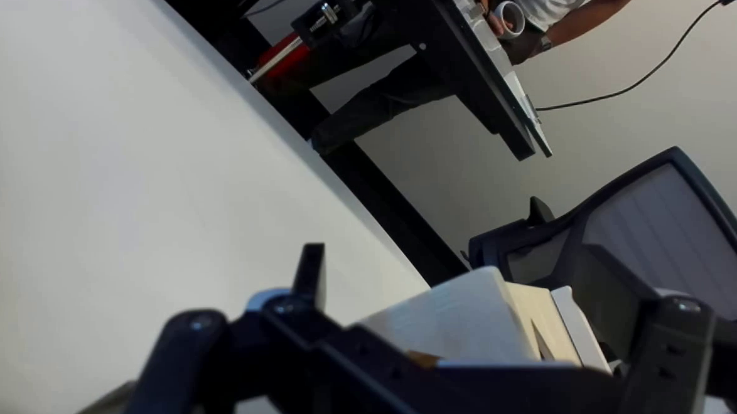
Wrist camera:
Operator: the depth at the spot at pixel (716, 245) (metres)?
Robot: 1.048
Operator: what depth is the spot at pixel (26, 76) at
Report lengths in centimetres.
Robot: 21.5
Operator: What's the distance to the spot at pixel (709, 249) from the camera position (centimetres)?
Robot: 105.5
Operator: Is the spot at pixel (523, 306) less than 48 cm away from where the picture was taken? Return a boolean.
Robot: true
